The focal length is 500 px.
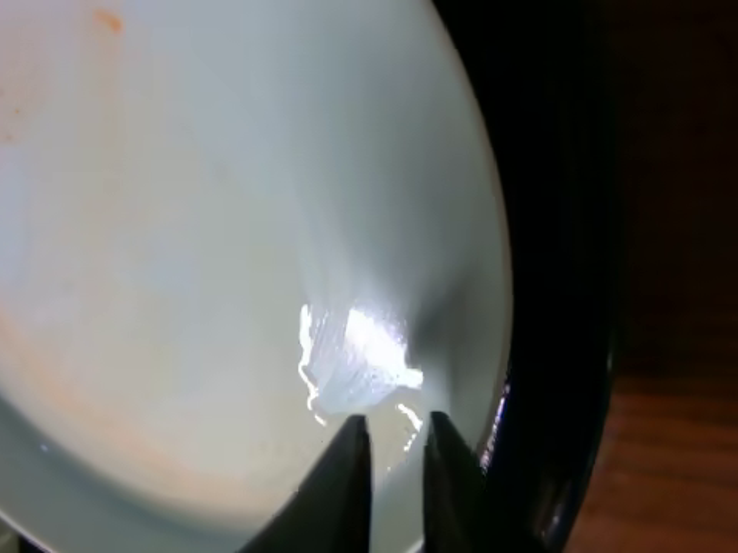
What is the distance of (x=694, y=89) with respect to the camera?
0.269ft

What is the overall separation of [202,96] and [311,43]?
0.096 feet

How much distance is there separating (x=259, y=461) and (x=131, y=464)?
4.9cm

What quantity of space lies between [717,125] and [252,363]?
11.2 cm

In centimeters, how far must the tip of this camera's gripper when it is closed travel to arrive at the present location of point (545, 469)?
3.6

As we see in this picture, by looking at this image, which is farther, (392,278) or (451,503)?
(392,278)

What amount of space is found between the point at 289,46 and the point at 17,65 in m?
0.078

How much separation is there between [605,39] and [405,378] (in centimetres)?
7.8

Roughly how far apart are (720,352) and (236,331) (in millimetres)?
108

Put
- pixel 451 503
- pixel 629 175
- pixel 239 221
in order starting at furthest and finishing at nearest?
pixel 239 221, pixel 629 175, pixel 451 503

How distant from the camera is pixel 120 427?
0.511 ft

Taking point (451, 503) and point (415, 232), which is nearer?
point (451, 503)

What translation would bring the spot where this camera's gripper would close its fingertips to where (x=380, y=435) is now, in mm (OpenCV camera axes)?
(-1, 4, 26)

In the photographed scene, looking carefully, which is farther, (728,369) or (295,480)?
(295,480)

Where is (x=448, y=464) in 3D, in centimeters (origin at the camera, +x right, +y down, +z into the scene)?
(1.2, 2.8, 7.3)

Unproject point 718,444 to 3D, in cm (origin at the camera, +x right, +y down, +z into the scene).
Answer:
(7.1, 3.4, 9.8)

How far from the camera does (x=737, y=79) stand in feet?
0.260

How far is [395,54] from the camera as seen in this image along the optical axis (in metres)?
0.093

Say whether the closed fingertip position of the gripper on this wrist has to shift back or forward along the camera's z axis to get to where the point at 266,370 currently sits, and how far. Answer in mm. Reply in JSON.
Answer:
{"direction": "forward", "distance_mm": 34}

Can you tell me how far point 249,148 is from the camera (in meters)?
0.112

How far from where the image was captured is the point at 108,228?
134mm

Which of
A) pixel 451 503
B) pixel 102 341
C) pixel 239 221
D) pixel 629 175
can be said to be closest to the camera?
pixel 451 503

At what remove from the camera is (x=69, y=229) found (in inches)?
5.48

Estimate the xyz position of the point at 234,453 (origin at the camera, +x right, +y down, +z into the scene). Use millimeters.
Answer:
(-37, 50, 141)

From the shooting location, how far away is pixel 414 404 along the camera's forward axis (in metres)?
0.115

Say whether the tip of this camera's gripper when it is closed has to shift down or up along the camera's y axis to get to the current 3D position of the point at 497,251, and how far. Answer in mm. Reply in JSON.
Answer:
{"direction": "up", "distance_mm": 39}

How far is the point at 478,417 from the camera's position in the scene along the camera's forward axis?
10.7 cm
